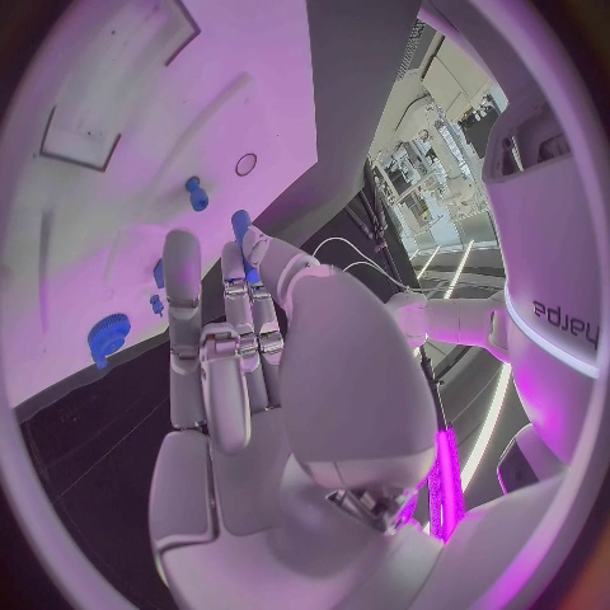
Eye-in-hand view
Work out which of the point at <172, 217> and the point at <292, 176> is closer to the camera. point at <172, 217>
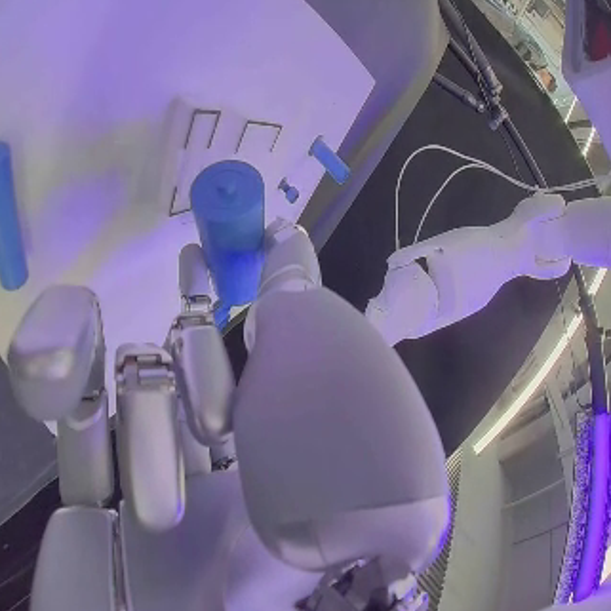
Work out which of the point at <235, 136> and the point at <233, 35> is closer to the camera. point at <233, 35>
